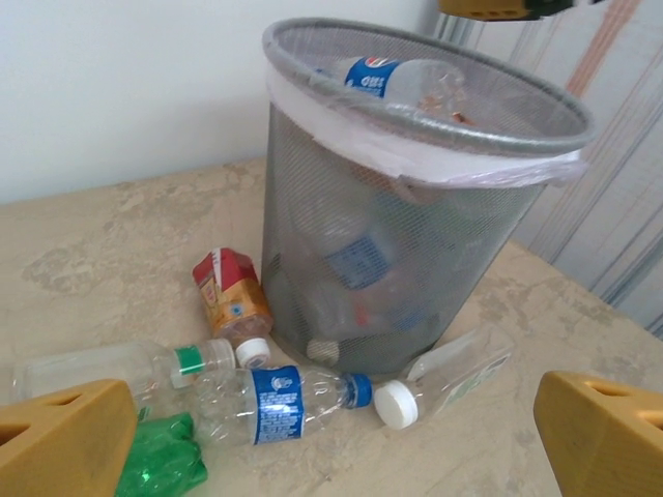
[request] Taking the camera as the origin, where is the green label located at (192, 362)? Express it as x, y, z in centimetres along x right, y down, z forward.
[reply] (-11.6, 10.0, 34.4)
